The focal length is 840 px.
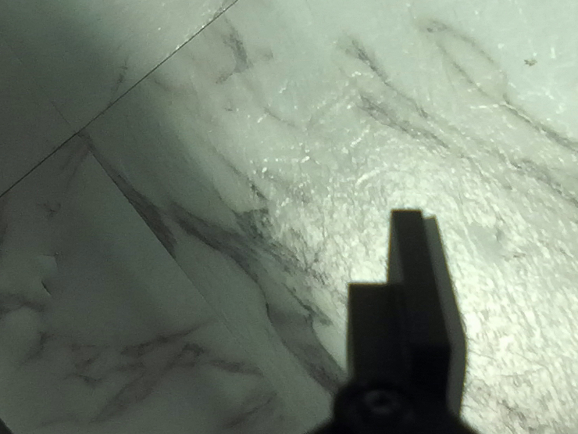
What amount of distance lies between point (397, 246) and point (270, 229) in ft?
0.938

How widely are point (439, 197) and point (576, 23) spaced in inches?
3.73

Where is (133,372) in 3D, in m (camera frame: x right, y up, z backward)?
(-0.084, -0.085, -0.457)

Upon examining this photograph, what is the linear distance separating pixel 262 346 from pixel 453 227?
118 millimetres

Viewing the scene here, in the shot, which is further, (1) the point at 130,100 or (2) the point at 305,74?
(1) the point at 130,100

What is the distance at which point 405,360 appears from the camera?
0.106m

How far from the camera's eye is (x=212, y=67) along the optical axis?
1.298 ft

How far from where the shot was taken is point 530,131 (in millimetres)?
367

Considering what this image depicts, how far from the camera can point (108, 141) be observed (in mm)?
420

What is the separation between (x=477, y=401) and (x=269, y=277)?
12.0 cm

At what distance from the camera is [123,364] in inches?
18.01

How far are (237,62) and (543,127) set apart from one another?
14.1 cm

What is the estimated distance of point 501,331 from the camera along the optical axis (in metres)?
0.397

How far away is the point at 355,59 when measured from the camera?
1.238ft

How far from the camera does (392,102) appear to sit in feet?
1.243

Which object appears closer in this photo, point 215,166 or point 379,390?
point 379,390

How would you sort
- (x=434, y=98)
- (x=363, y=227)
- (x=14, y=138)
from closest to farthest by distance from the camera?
(x=434, y=98) < (x=363, y=227) < (x=14, y=138)

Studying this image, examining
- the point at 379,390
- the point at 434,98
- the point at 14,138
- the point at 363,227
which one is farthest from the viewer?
the point at 14,138

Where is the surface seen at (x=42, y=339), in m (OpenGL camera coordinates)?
(-0.135, -0.068, -0.466)

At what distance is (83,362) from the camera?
1.519 feet

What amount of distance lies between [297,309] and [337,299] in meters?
0.021

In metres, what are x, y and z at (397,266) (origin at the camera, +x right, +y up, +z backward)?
(0.016, -0.007, -0.123)
